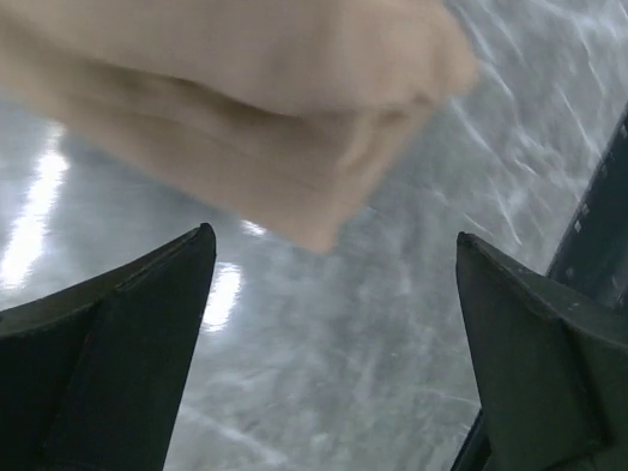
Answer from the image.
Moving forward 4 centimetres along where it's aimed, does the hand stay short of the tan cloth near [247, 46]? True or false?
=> True.
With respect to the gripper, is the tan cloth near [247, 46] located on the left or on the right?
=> left
